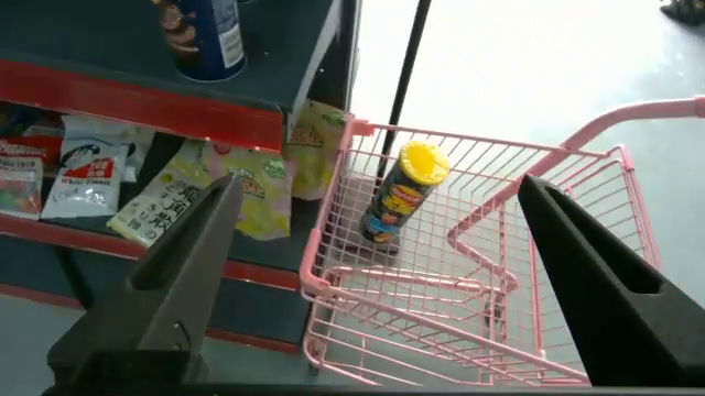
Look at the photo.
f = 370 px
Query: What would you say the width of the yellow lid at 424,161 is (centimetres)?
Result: 6.9 cm
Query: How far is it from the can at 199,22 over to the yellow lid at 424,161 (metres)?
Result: 0.304 m
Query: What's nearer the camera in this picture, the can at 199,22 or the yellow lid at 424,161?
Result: the can
